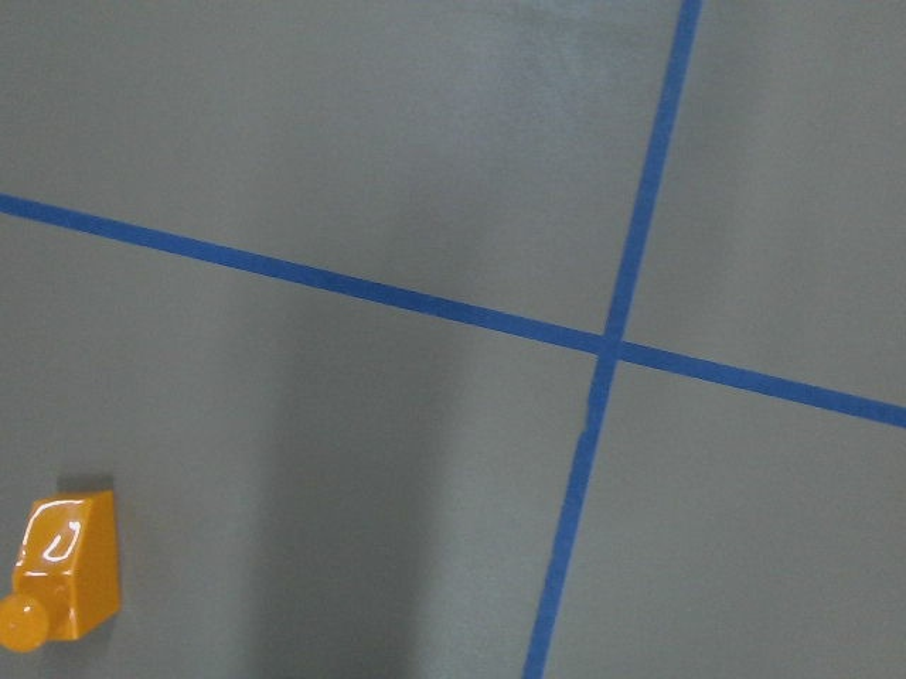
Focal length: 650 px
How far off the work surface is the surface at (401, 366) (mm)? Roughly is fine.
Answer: 0
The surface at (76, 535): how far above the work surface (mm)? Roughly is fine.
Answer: 29
